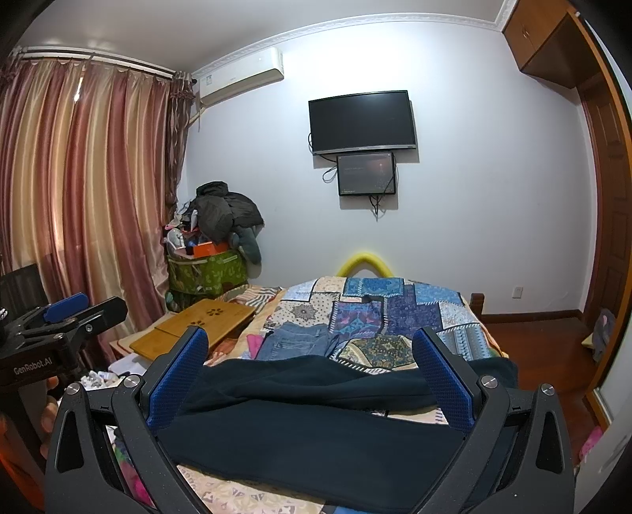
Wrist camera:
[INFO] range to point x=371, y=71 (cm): 135.7
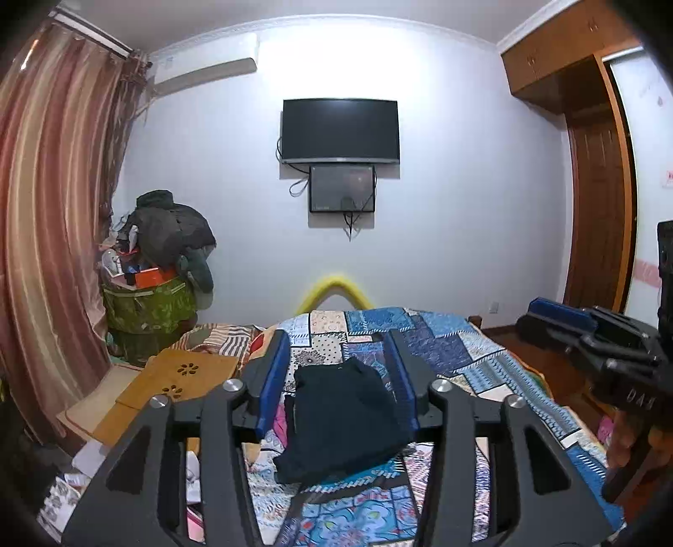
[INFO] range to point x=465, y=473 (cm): 4.2
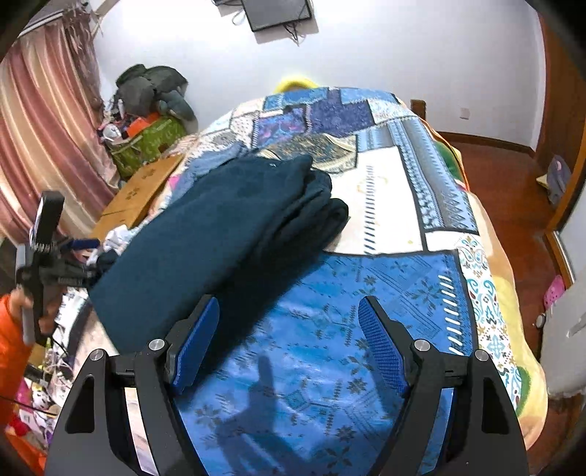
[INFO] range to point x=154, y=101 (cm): 121.4
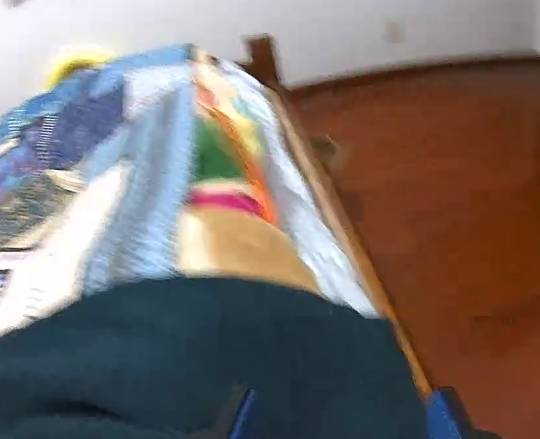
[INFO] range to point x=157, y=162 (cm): 46.3
